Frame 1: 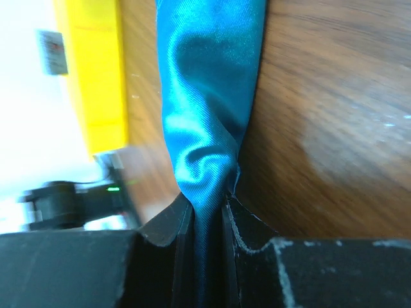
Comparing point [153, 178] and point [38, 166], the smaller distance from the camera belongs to point [153, 178].
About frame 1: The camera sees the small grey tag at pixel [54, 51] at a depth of 40 centimetres.
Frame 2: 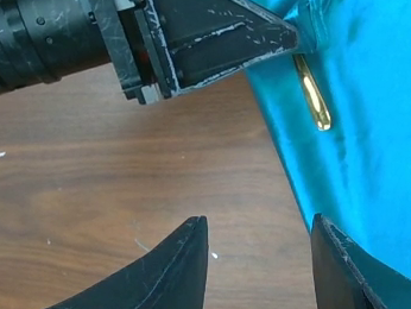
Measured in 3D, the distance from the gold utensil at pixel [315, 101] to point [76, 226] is 22 centimetres.
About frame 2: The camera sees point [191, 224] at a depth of 14 centimetres.
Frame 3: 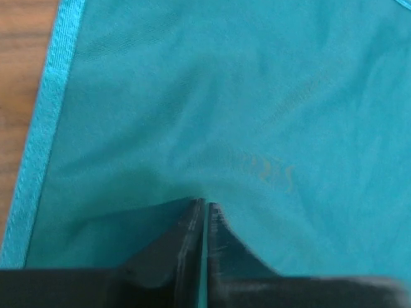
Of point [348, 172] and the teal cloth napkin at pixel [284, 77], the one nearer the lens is the teal cloth napkin at pixel [284, 77].
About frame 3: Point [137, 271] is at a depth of 7 centimetres.
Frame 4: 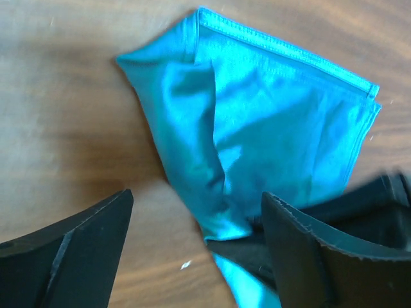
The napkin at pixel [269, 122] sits 18 centimetres from the camera.
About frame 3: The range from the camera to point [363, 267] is 21 centimetres.
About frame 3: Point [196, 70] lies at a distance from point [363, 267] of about 17 centimetres.
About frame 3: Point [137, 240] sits 15 centimetres from the camera.
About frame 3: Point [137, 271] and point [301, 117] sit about 14 centimetres from each other.
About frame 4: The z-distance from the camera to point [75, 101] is 13 centimetres.
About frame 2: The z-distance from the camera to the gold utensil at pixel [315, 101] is 32 centimetres.
